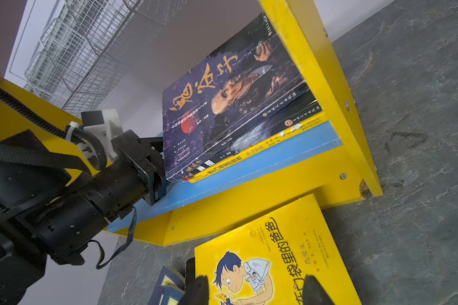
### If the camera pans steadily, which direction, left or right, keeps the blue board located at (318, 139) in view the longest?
Right.

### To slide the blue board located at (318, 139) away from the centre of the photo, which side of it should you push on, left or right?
Left.

